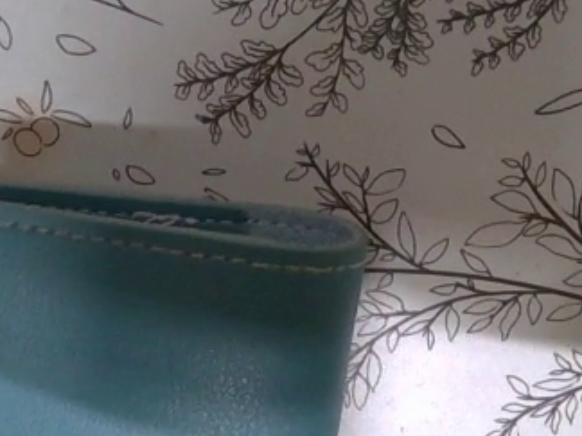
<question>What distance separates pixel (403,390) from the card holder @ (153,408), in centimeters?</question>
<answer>4.6 cm</answer>
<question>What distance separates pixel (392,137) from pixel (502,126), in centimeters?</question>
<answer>1.6 cm</answer>
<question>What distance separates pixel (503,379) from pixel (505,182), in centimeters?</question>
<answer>3.5 cm</answer>
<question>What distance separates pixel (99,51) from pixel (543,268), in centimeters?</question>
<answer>8.0 cm</answer>
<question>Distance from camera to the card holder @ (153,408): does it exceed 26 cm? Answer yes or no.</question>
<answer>no</answer>
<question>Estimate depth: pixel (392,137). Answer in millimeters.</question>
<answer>113 mm</answer>
